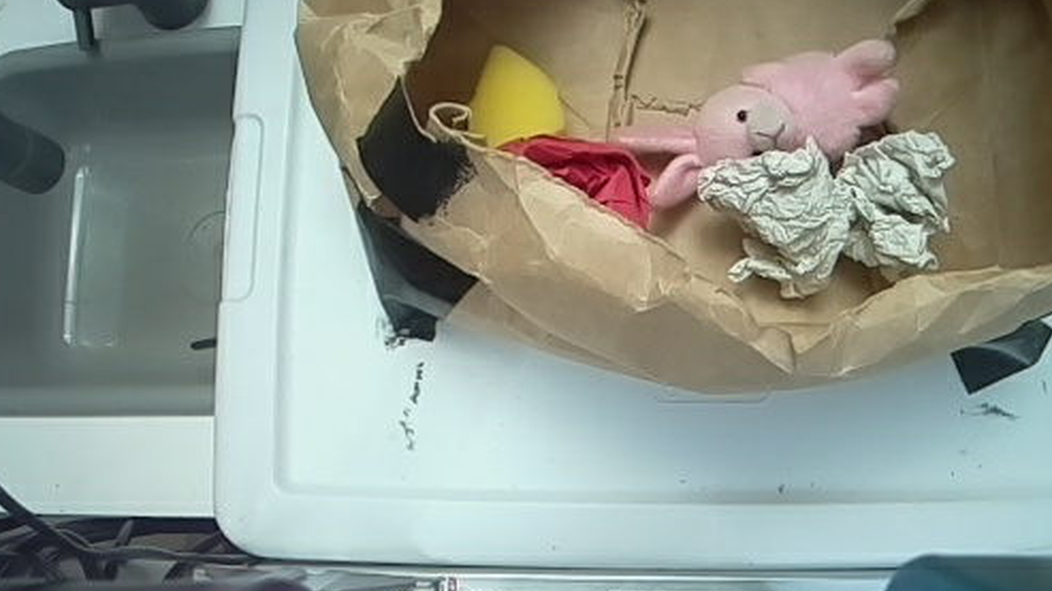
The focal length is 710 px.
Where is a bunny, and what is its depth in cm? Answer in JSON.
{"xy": [820, 97], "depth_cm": 26.4}
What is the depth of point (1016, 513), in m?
0.284
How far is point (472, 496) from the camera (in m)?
0.293
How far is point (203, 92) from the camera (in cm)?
32.9
